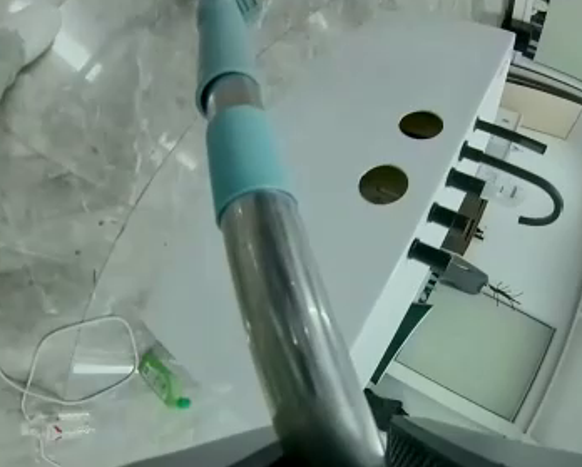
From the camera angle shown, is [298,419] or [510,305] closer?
[298,419]

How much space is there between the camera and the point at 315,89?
77.2 cm

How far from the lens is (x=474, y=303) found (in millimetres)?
2861

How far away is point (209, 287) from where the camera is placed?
1.975 ft

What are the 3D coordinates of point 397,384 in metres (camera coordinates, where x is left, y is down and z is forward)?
(-1.427, 2.103, 2.886)

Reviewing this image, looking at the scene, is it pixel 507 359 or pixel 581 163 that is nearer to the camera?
pixel 507 359

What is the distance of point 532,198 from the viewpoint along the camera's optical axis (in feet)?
9.849

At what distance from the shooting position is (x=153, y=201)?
63.8 centimetres

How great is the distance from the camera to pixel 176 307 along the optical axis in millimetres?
628

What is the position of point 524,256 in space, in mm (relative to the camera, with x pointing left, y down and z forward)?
(-3430, 163, 2759)

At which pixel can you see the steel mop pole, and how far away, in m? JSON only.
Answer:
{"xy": [288, 305], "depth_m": 0.091}

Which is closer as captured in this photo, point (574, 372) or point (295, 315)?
point (295, 315)

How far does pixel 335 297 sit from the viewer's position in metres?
0.461

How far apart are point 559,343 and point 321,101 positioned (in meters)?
4.317

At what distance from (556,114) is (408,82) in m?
5.271

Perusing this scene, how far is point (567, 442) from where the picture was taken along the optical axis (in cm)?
108.2

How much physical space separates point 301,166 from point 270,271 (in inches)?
22.65

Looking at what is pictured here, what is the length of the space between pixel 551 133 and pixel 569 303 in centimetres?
342.9
